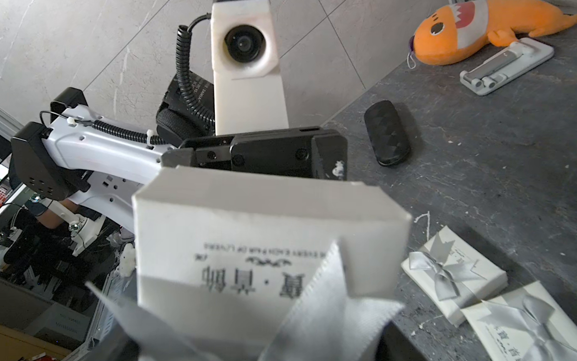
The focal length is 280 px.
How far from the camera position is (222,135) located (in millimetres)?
173

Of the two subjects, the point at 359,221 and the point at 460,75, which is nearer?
the point at 359,221

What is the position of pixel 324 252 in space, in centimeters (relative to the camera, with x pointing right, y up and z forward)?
(0.9, -1.7, 7.4)

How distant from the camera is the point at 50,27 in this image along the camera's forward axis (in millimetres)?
530

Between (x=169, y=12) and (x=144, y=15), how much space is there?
0.056m

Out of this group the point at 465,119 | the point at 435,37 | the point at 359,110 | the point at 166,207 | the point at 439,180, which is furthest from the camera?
the point at 359,110

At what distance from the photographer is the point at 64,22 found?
1.744 ft

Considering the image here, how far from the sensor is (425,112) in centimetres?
54.9

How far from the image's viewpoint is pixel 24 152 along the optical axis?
0.926 feet

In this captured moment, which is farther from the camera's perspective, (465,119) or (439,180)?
(465,119)

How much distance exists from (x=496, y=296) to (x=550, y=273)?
0.054 metres

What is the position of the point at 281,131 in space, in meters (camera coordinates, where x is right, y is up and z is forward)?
(-0.005, 0.028, 0.169)

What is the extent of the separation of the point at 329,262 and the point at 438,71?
63.2 cm

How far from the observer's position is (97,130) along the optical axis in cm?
29.1

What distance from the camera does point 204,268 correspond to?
0.074m

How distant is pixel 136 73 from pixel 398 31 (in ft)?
2.175

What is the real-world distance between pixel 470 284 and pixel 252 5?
33.9 cm

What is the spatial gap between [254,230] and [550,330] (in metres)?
0.331

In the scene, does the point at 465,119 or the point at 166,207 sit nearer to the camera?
the point at 166,207

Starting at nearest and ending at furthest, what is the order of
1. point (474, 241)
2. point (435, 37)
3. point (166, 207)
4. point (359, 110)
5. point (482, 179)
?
point (166, 207)
point (474, 241)
point (482, 179)
point (435, 37)
point (359, 110)

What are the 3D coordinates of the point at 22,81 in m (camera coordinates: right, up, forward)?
(-0.613, 0.213, 0.571)

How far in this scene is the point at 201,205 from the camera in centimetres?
7.1

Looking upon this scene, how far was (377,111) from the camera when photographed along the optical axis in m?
0.574
